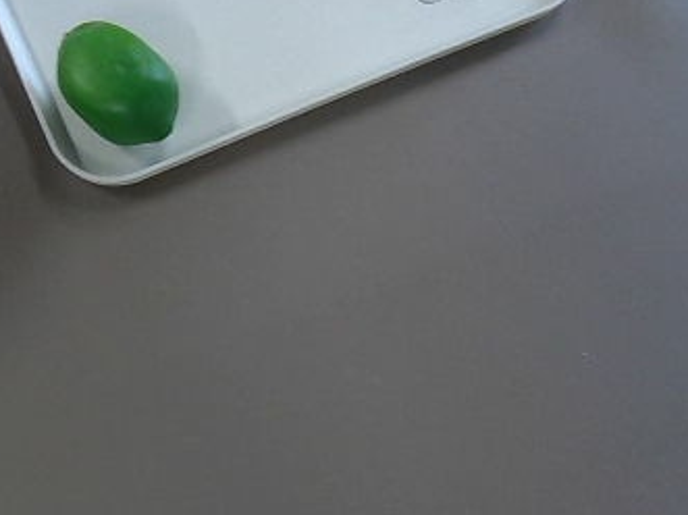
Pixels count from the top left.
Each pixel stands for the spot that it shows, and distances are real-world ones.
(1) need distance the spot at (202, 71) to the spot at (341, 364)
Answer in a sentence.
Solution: The Euclidean distance from the spot at (202, 71) to the spot at (341, 364) measures 16.9 cm.
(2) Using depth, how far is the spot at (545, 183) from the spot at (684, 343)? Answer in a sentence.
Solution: A string stretched from the spot at (545, 183) to the spot at (684, 343) would measure 10.5 cm.
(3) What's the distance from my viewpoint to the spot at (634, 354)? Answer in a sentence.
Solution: Looking through the camera, the spot at (634, 354) is about 48.1 cm away.
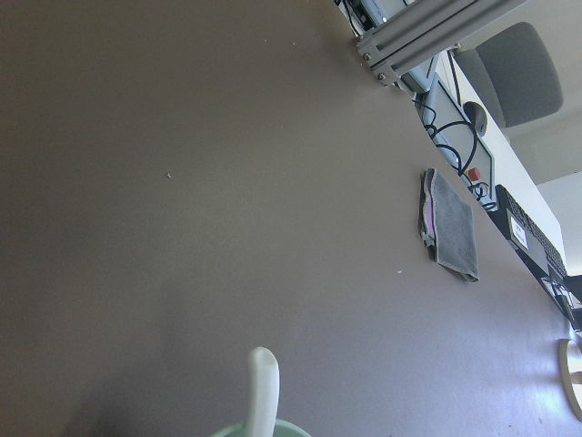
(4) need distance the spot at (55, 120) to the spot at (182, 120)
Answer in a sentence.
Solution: The Euclidean distance from the spot at (55, 120) to the spot at (182, 120) measures 8.7 cm.
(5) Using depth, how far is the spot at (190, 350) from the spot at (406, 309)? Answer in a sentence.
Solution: A string stretched from the spot at (190, 350) to the spot at (406, 309) would measure 27.2 cm.
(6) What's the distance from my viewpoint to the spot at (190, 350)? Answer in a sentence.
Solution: Looking through the camera, the spot at (190, 350) is about 25.6 cm away.
